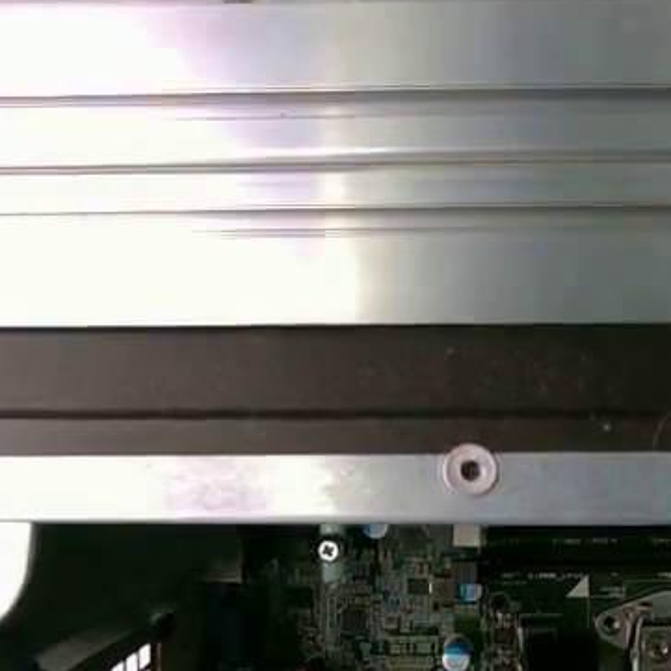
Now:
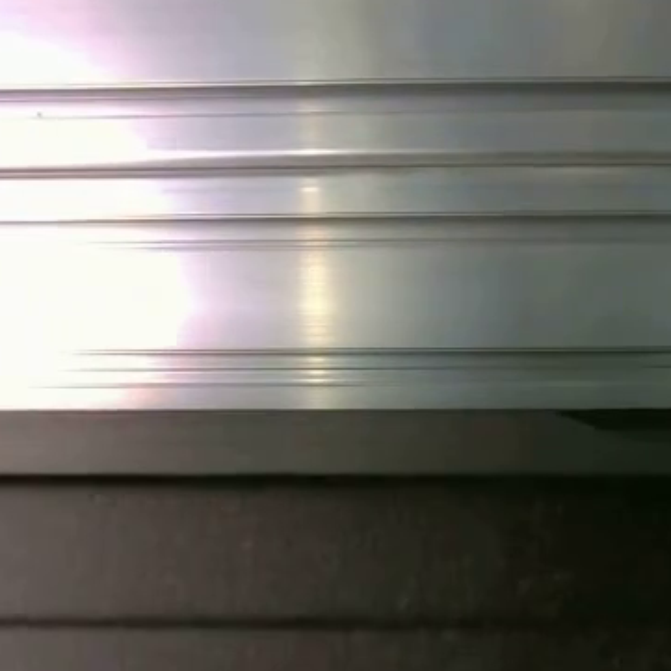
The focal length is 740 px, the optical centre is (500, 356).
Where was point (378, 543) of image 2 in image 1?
hidden
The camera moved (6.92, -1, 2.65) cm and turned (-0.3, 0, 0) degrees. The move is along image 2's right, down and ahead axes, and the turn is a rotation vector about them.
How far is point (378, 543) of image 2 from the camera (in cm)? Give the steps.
Match in image 1: hidden, so can't triangulate
Estimated depth: about 19.5 cm
